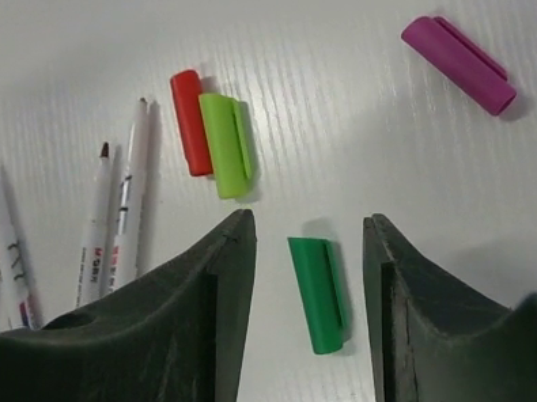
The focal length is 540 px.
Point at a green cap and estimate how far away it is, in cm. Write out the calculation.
Position in the image: (314, 264)
Edges: (308, 237), (335, 351)
Size in the image = √((335 - 308)² + (351 - 237)²) = 117 px
Physical size ≈ 4.0 cm
Depth = focal length × physical size / size in the image = 540 × 4.0 / 117 = 18.5 cm
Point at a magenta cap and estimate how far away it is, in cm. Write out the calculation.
Position in the image: (432, 37)
Edges: (414, 20), (510, 102)
Size in the image = √((510 - 414)² + (102 - 20)²) = 126 px
Physical size ≈ 4.1 cm
Depth = focal length × physical size / size in the image = 540 × 4.1 / 126 = 17.6 cm
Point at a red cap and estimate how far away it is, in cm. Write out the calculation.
Position in the image: (185, 82)
Edges: (183, 70), (202, 175)
Size in the image = √((202 - 183)² + (175 - 70)²) = 107 px
Physical size ≈ 4.3 cm
Depth = focal length × physical size / size in the image = 540 × 4.3 / 107 = 21.7 cm
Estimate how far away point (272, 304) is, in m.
0.201
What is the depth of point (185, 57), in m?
0.223
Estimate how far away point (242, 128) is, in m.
0.208
